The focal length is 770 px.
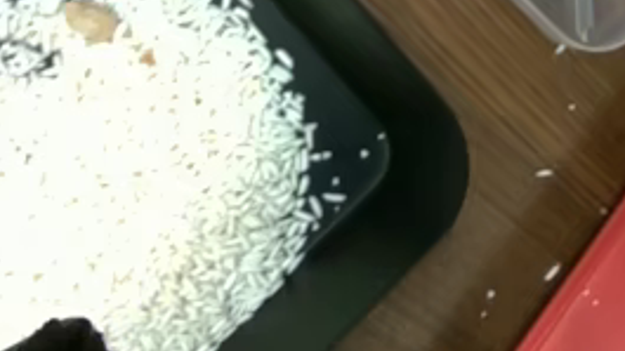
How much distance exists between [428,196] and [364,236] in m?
0.023

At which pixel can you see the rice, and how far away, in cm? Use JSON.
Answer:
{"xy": [57, 182], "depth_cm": 21.7}

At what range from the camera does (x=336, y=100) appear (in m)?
0.227

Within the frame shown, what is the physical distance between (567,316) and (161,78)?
0.148 m

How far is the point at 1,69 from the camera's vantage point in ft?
0.692

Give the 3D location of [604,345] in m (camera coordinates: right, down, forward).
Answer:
(0.099, 0.059, 0.254)

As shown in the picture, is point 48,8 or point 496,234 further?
point 496,234

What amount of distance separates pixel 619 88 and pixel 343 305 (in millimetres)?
115

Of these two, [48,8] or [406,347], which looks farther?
[406,347]

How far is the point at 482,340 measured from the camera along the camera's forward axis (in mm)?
248

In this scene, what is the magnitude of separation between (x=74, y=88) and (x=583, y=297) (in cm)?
16.8

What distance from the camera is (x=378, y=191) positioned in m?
0.233

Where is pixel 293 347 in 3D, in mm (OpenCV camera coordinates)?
(-4, 49, 234)

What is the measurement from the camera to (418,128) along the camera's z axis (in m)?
0.232

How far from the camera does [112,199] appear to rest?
0.220 meters

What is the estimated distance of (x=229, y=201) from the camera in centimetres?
22.6

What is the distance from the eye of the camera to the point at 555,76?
0.788 feet
